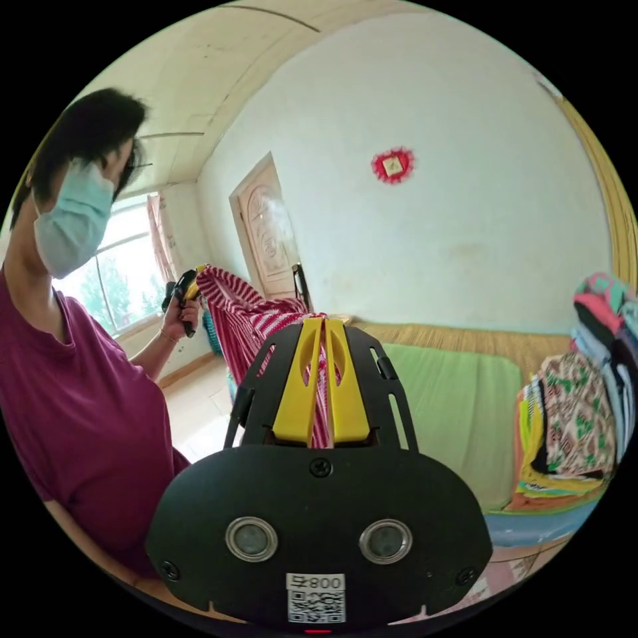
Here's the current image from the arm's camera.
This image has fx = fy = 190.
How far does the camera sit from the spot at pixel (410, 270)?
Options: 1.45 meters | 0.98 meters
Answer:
1.45 meters
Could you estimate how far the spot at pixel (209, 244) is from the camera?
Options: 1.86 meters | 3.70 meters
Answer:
3.70 meters
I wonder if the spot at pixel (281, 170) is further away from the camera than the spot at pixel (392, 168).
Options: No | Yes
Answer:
Yes
